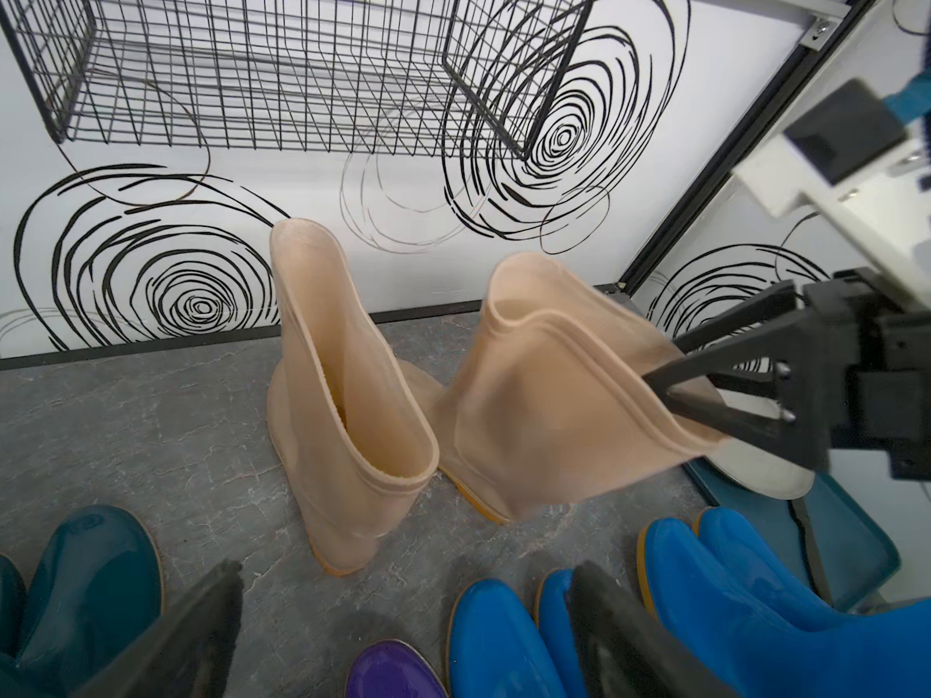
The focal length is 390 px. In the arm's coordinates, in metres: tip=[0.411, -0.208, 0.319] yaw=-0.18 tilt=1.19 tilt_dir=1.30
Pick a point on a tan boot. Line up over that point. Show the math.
Tan boot: pixel (548, 420)
Spot straight below the gripper: (326, 670)
Gap right in the image ≈ 0.118 m
Gap up in the image ≈ 0.113 m
Image right, in the arm's axes = (cos(yaw), sin(yaw)) = (cos(-0.18), sin(-0.18)) = (0.984, -0.179)
Image up, in the arm's axes = (-sin(yaw), cos(yaw)) = (0.179, 0.984)
Move = gap right * image right + gap up * image up = 0.118 * (0.984, -0.179) + 0.113 * (0.179, 0.984) = (0.136, 0.090) m
Goal = tip + move = (0.411, -0.208) + (0.136, 0.090) = (0.547, -0.118) m
Distance to move = sqrt(0.136^2 + 0.090^2) = 0.163 m
Already lined up (within 0.02 m)? 0.163 >= 0.02, so no
